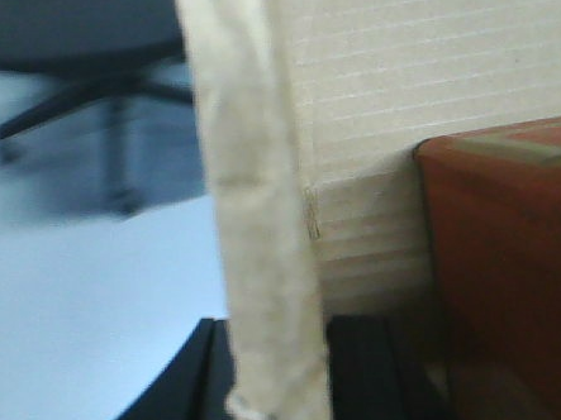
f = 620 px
The real-world distance between the spot at (x=165, y=395) and the spot at (x=298, y=111) is approximately 17 cm.
The camera sees the spot at (x=298, y=111) at a depth of 24 cm.
The spot at (x=165, y=395) lies at roughly 8 cm from the camera.
Measured from the camera, the spot at (x=308, y=56) sits behind the spot at (x=552, y=311) by 11 cm.
The z-distance from the camera to the spot at (x=390, y=101) is 23 cm.
Seen from the camera, the spot at (x=29, y=381) lies at a depth of 110 cm.
By my estimate, the spot at (x=400, y=36) is 23 cm from the camera.
Going straight from the spot at (x=552, y=311) to the spot at (x=390, y=101) covers 12 cm.
